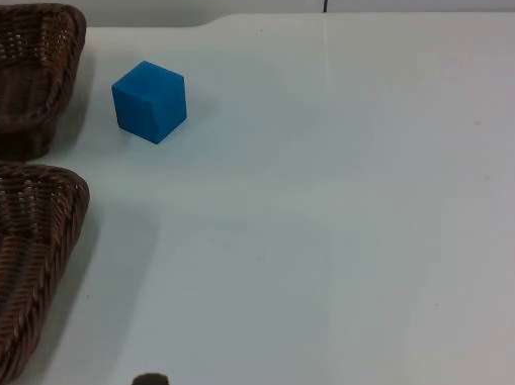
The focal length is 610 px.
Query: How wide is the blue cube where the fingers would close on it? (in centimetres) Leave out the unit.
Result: 7.8
